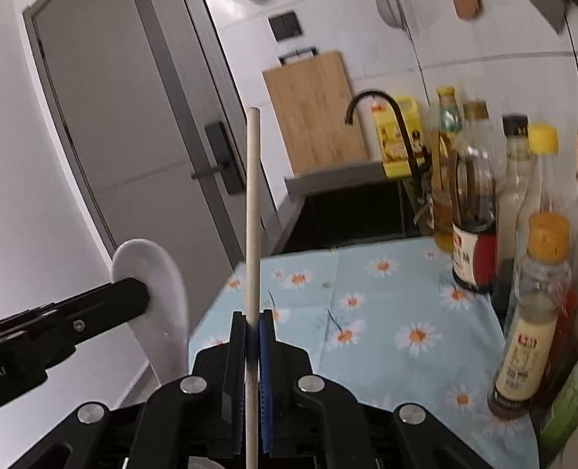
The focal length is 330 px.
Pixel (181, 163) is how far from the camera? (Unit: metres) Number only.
1.202
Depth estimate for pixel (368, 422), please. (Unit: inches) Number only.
2.8
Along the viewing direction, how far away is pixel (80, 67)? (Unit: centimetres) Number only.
107.1
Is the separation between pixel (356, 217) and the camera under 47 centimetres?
No
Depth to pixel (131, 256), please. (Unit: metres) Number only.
0.138
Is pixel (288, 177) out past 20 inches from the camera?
Yes
